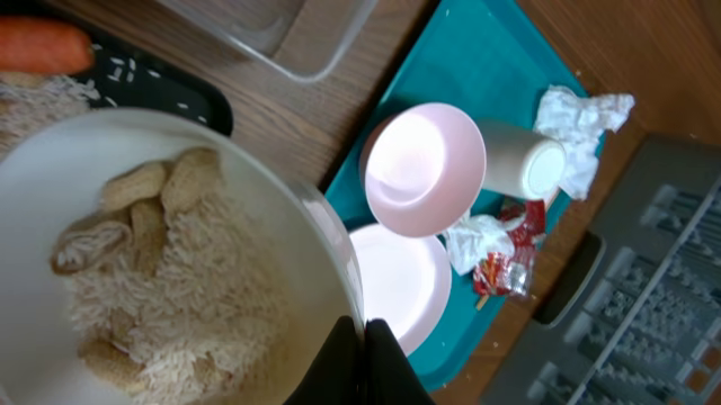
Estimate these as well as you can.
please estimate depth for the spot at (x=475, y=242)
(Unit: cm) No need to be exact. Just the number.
38
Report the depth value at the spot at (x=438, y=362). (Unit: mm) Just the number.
490
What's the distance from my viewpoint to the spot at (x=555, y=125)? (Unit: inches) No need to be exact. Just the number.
16
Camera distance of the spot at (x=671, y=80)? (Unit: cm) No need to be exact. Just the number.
50
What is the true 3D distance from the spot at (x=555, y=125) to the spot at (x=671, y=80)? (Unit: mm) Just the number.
247
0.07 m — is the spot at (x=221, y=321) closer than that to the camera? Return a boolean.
False
